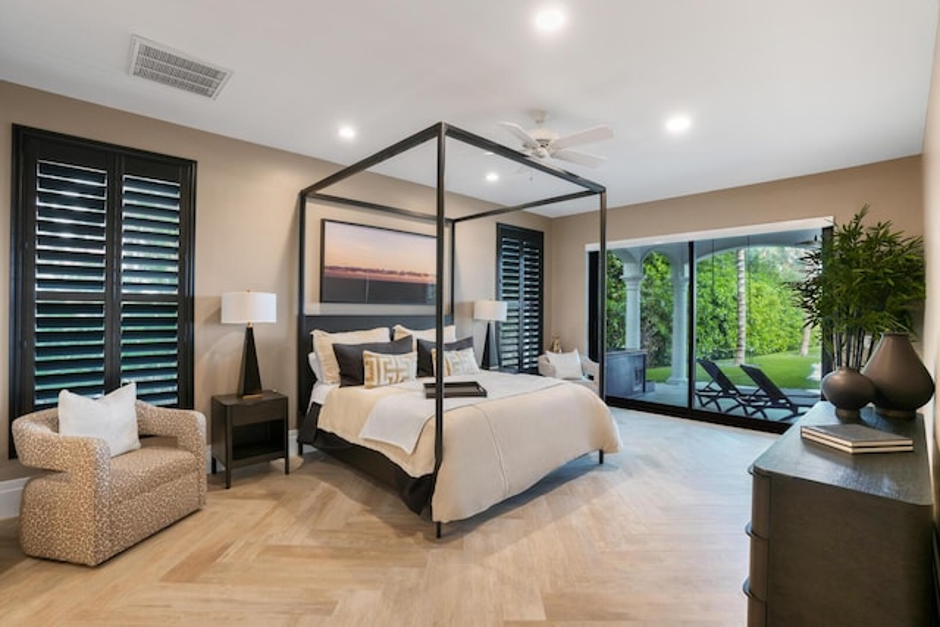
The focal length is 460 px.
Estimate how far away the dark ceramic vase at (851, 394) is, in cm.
204.9
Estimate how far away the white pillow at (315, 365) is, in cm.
405.1
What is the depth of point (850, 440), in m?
1.608
